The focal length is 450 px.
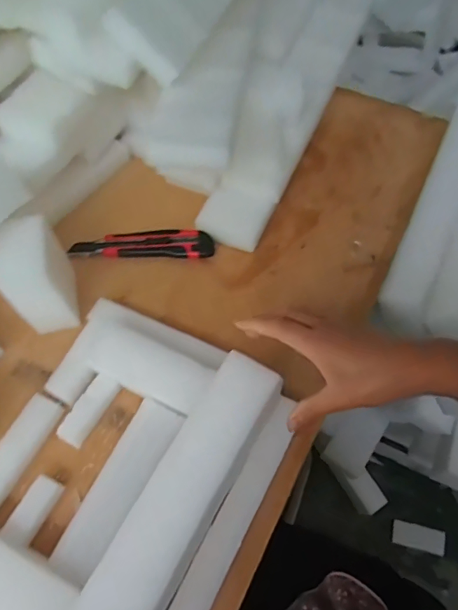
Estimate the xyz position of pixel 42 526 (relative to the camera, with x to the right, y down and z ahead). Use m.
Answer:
(-0.177, 0.210, 0.419)

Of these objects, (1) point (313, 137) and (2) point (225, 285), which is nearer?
(2) point (225, 285)

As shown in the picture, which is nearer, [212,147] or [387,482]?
[212,147]

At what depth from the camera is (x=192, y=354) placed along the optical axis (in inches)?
19.21

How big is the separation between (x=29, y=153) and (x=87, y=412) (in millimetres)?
293

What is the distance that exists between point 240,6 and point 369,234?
31.0cm

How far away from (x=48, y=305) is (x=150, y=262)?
0.450ft

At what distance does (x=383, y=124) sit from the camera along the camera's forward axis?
69.8 cm

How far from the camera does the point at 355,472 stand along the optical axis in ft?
3.067

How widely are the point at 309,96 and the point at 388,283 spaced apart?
0.270 metres

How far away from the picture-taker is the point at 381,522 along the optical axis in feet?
3.239

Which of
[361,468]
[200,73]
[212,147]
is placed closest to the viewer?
[212,147]

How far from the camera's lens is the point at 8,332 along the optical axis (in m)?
0.528

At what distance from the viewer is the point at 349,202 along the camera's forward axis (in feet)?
2.060

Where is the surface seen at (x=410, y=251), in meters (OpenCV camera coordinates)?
(0.236, -0.069, 0.583)

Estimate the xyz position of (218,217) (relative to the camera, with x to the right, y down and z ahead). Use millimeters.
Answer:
(-14, -112, 583)

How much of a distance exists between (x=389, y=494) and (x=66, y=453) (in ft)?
2.710

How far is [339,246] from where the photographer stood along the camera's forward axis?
1.934 ft

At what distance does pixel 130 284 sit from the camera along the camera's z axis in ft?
1.840

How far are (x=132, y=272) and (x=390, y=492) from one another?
82.0 cm

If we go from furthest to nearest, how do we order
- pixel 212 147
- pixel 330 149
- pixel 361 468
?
1. pixel 361 468
2. pixel 330 149
3. pixel 212 147

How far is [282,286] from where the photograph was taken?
55.6cm

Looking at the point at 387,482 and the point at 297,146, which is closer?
the point at 297,146
